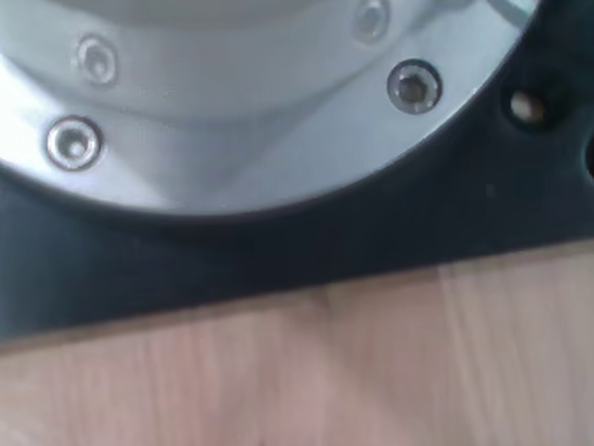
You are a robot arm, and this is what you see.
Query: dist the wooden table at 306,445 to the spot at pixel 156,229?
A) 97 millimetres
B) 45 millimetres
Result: B) 45 millimetres
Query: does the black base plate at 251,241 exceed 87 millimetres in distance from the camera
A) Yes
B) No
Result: A) Yes
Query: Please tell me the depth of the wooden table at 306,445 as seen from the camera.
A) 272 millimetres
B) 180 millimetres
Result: B) 180 millimetres
